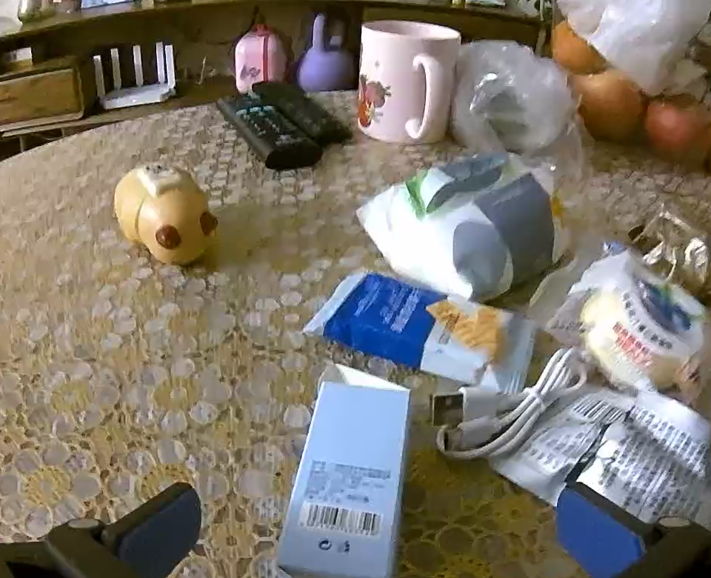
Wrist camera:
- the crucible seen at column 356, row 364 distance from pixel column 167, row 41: not in the image
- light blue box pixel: column 345, row 476
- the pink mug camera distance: 0.413 m
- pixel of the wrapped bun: column 644, row 321
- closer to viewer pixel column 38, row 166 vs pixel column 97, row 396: pixel column 97, row 396
